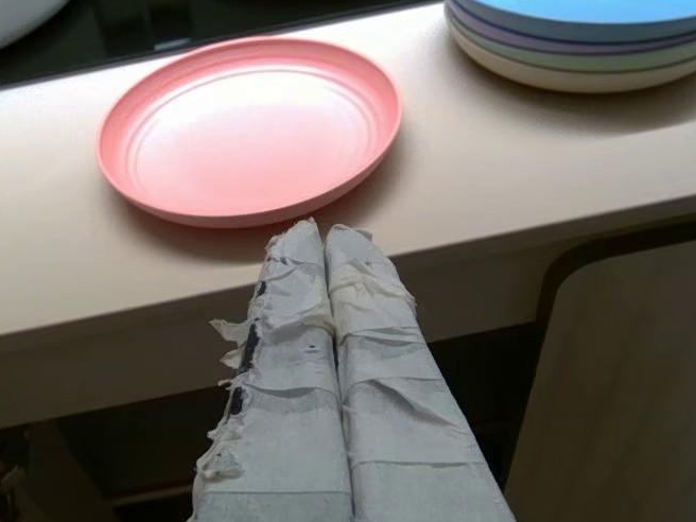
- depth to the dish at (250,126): 46.3 cm
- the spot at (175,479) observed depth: 71.1 cm
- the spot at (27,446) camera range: 46.9 cm
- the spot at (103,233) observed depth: 39.9 cm
